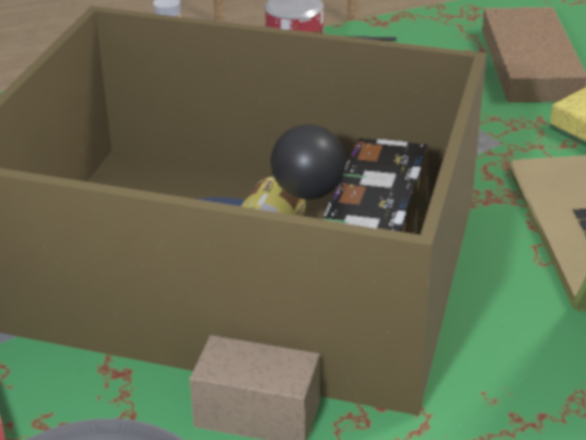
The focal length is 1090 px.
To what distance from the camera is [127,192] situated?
82.7 centimetres

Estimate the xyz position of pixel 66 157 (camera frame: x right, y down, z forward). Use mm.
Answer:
(-223, -62, 1077)

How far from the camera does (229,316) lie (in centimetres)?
86.6

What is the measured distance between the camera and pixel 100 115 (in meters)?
1.14

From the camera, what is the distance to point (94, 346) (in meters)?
0.93

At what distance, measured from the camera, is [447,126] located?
3.441 feet

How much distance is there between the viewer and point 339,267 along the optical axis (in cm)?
80.6

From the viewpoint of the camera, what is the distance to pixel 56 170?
3.478ft

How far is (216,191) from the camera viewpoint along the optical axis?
1.12 m

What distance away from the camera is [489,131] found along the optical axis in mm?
1212
